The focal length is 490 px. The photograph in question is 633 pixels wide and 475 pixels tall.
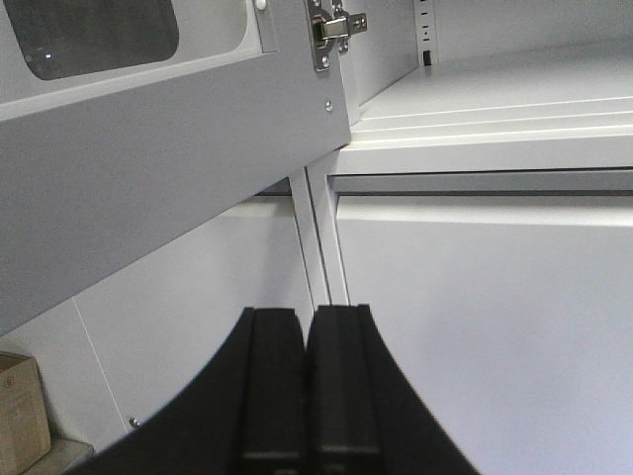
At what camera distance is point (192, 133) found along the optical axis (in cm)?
29.7

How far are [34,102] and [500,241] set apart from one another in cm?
34.6

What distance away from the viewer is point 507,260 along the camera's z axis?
40.9 centimetres

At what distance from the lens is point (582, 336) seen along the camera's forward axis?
40.2 centimetres

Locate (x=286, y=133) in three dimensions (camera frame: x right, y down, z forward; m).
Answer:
(-0.013, -0.063, 0.372)

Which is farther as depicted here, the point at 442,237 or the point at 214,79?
the point at 442,237

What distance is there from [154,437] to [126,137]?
21.8 cm

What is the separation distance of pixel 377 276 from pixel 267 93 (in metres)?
0.218

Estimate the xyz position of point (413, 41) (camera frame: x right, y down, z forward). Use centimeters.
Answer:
(17.4, -27.6, 77.8)

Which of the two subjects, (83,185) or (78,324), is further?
(78,324)

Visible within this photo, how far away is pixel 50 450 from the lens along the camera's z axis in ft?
3.116

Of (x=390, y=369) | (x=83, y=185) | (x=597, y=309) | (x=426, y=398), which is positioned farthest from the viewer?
(x=426, y=398)

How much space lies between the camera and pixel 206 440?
0.069 meters

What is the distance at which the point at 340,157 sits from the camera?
448 millimetres

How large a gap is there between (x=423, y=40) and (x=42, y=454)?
1015 mm

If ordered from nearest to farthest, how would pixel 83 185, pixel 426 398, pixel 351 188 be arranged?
pixel 83 185 < pixel 351 188 < pixel 426 398

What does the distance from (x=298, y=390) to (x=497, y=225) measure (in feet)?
1.159

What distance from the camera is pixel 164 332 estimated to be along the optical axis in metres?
0.688

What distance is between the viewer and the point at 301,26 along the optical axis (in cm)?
38.0

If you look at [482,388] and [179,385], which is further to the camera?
[179,385]

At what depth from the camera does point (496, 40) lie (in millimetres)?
754

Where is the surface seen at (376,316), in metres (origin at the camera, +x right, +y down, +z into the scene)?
(0.073, 0.102, 0.497)

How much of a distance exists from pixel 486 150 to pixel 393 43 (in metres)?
0.367
